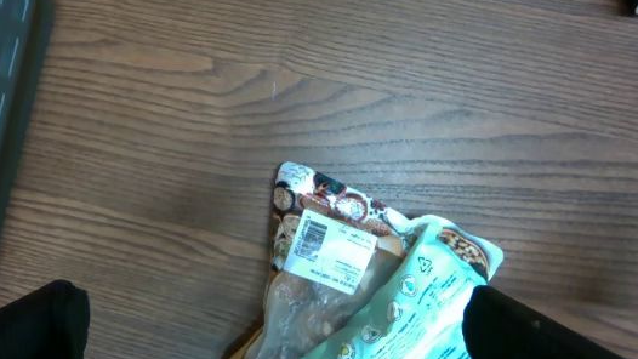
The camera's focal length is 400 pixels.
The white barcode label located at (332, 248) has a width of 2 in.
